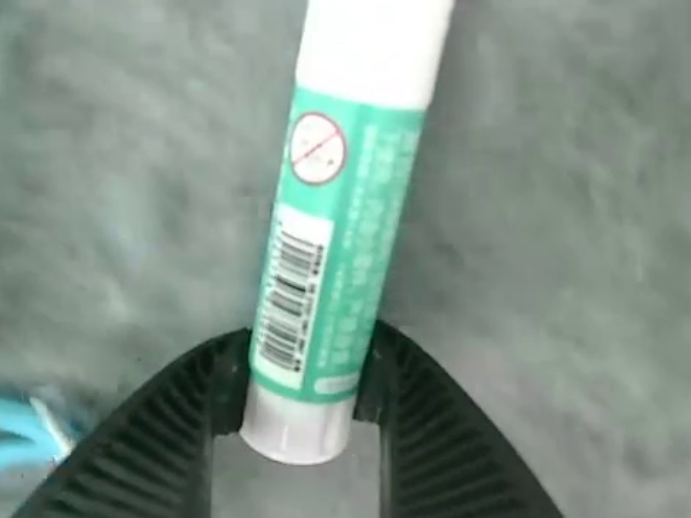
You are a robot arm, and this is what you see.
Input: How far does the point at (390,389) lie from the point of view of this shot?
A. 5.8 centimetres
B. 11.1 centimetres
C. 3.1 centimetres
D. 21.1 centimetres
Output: B. 11.1 centimetres
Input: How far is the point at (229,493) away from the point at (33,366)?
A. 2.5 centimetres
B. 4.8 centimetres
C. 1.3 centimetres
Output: B. 4.8 centimetres
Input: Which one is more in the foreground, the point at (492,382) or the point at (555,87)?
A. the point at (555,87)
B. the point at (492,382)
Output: A. the point at (555,87)
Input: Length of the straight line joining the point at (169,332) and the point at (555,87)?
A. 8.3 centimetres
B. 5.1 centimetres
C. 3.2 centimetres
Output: A. 8.3 centimetres
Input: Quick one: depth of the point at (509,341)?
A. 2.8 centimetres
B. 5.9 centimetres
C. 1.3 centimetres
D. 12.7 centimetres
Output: D. 12.7 centimetres
